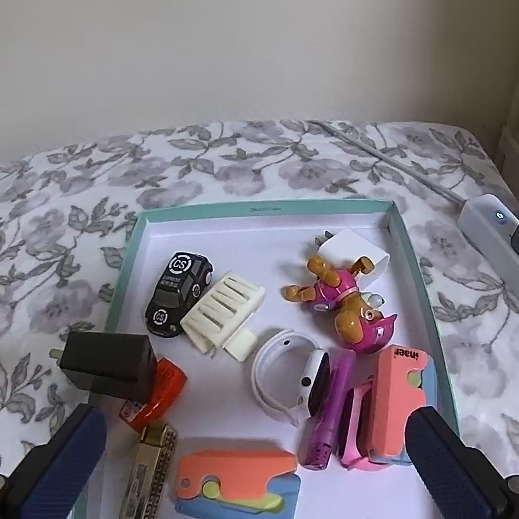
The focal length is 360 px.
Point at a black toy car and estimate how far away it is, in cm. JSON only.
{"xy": [180, 287], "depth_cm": 26.2}
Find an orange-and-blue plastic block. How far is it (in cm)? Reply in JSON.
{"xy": [238, 481], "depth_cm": 18.7}
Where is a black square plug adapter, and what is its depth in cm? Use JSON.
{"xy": [111, 366], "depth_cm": 18.8}
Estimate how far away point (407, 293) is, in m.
0.27
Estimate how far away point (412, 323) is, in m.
0.26
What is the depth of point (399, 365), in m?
0.20
